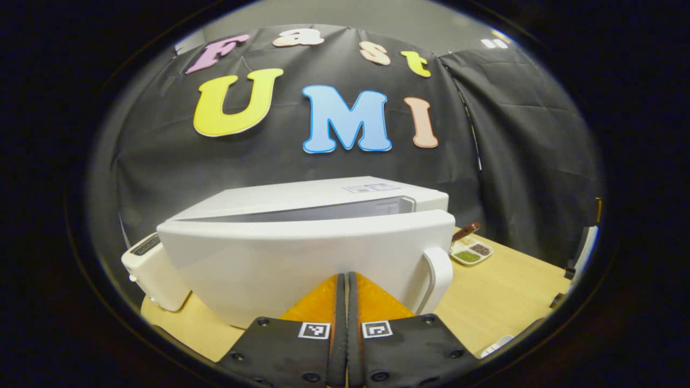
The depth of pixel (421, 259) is 149 mm.
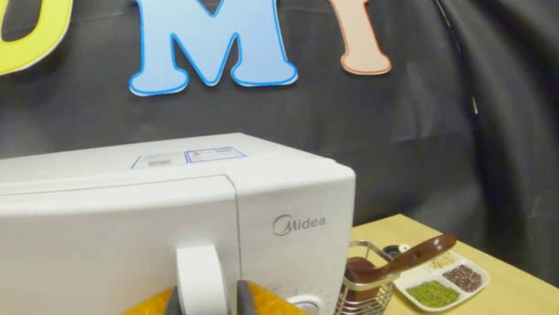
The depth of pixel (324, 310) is 198 mm.
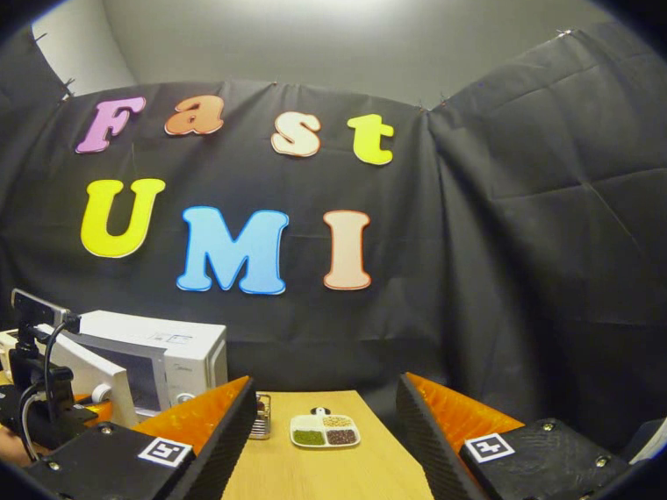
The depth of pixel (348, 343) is 870 mm.
